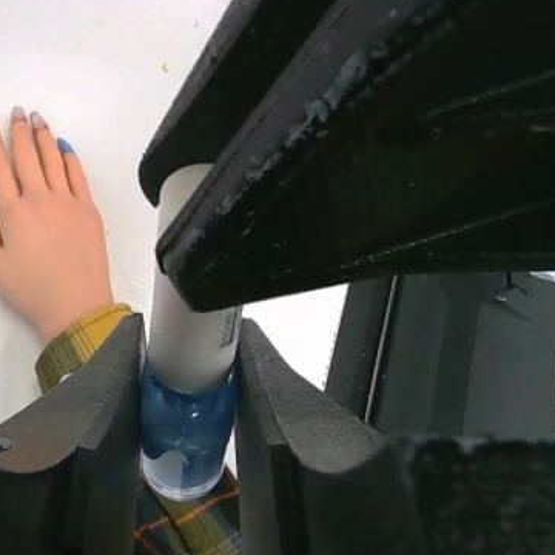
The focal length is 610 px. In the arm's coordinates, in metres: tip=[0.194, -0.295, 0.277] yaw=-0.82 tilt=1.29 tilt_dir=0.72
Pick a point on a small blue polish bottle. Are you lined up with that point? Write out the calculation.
Small blue polish bottle: pixel (187, 433)
Where the gripper would land if lowered straight down: (189, 330)
Offset right in the image ≈ -0.003 m
Offset up in the image ≈ -0.028 m
Image right, in the arm's axes = (cos(yaw), sin(yaw)) = (cos(-0.82), sin(-0.82)) = (0.682, -0.731)
Image up, in the arm's axes = (-sin(yaw), cos(yaw)) = (0.731, 0.682)
Move = offset right × image right + offset up × image up = -0.003 × (0.682, -0.731) + (-0.028) × (0.731, 0.682) = (-0.023, -0.017) m
Target = tip + move = (0.194, -0.295) + (-0.023, -0.017) = (0.171, -0.312) m
Length of the move = √((-0.023)² + (-0.017)²) = 0.029 m
Lined up (within 0.02 m)? 0.029 ≥ 0.02, so no
